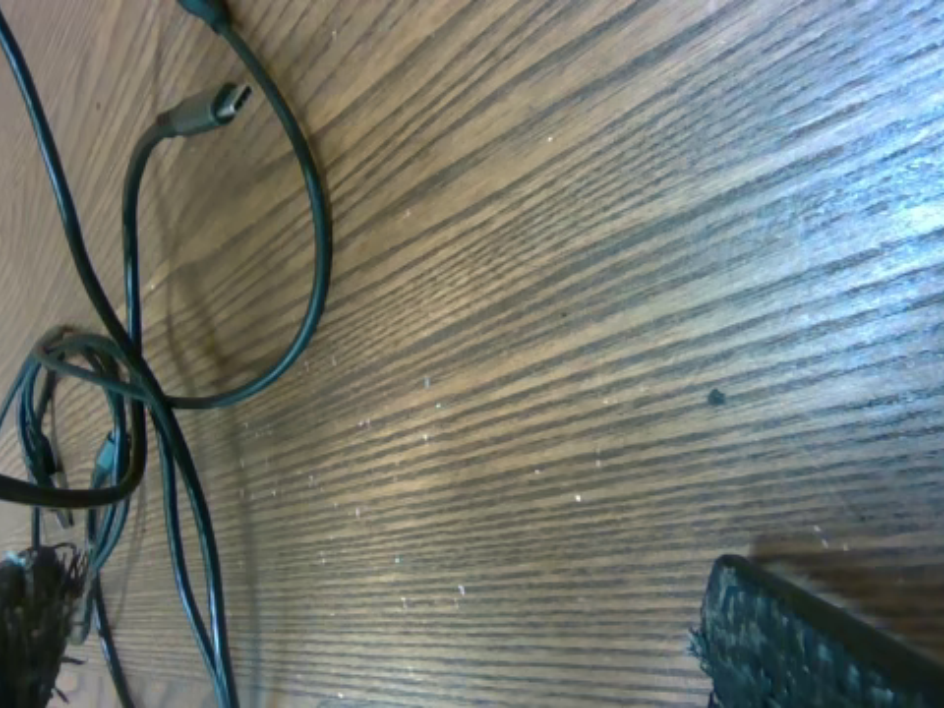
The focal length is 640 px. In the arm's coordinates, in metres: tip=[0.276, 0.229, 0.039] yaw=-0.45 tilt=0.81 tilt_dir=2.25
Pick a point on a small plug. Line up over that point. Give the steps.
Small plug: pixel (209, 109)
Where the gripper would land: (570, 501)
Gap right in the image ≈ -0.136 m
Gap up in the image ≈ 0.102 m
Image right, in the arm's axes = (cos(yaw), sin(yaw)) = (cos(-0.45), sin(-0.45)) = (0.900, -0.435)
Image up, in the arm's axes = (-sin(yaw), cos(yaw)) = (0.435, 0.900)
Move = gap right × image right + gap up × image up = -0.136 × (0.900, -0.435) + 0.102 × (0.435, 0.900) = (-0.078, 0.151) m
Goal = tip + move = (0.276, 0.229) + (-0.078, 0.151) = (0.198, 0.380) m
Distance to move = √((-0.078)² + 0.151²) = 0.170 m
Lined up already (within 0.02 m)? 0.170 ≥ 0.02, so no
